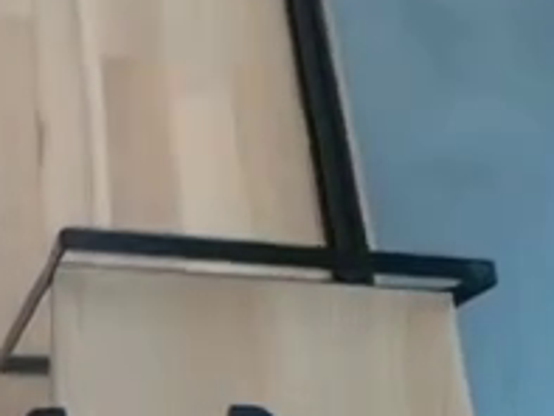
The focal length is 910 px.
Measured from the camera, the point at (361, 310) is 44 cm away.
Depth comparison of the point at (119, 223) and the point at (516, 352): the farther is the point at (516, 352).
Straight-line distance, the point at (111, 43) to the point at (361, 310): 30 cm.
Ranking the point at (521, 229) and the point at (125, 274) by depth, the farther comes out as the point at (521, 229).
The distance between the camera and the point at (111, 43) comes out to 65 cm.
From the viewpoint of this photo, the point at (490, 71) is 208 cm away.
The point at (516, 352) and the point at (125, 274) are 147 cm apart.
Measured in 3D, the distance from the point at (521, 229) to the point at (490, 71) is 37 cm.
